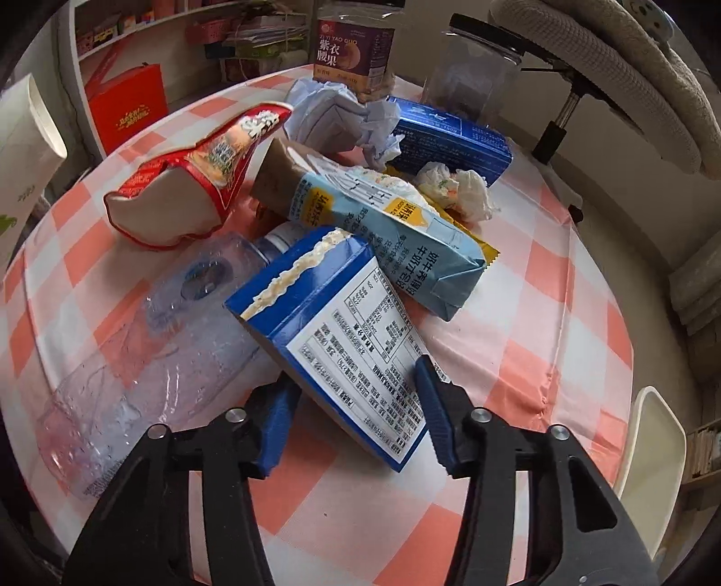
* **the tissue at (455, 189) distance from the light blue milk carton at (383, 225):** 4in.
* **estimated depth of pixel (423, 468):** 5in.
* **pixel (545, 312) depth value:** 7in.
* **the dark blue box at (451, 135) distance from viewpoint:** 7in.
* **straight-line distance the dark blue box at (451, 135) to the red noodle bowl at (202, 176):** 7in.
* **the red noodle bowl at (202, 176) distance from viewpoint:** 4in.
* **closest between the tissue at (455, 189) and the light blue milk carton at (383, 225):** The light blue milk carton.
